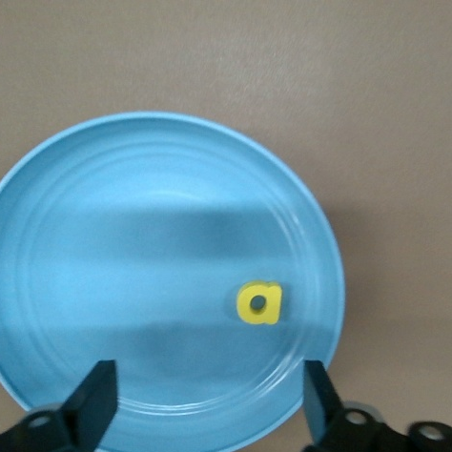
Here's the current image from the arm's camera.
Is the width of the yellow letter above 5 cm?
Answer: No.
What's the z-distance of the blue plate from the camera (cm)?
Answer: 20.9
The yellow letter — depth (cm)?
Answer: 20.8
